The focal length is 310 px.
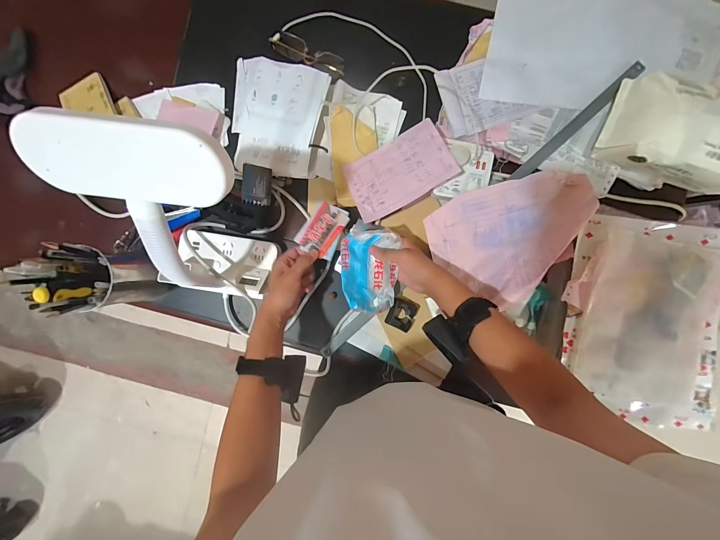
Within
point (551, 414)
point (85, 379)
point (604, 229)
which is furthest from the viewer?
point (85, 379)

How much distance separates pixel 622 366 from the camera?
476 millimetres

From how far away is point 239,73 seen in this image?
1.813ft

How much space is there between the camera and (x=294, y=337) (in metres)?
0.57

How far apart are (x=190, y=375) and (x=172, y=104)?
1042 millimetres

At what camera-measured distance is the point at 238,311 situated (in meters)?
0.57

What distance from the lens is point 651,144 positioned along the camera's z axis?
0.41m

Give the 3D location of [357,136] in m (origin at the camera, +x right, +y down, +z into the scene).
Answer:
(-0.005, -0.235, 0.538)

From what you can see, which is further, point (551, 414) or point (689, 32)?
point (689, 32)

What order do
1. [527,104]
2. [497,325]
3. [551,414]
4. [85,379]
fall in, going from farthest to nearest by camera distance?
[85,379], [527,104], [497,325], [551,414]

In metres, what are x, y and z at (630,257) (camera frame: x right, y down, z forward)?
(0.412, -0.019, 0.466)

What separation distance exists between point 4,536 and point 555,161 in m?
2.08

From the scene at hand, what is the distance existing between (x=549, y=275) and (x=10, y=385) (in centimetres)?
188.0

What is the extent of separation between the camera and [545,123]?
516mm

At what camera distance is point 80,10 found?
1.870 feet

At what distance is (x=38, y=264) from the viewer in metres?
0.40

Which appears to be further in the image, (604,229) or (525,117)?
(525,117)

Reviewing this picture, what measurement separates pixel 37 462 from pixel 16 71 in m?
1.45

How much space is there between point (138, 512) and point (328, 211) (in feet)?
5.39

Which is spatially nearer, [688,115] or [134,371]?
[688,115]

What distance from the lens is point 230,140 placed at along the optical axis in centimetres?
56.1

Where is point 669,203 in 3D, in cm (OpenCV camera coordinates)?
(53.1, -11.5, 52.5)

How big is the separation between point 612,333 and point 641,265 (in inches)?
4.40
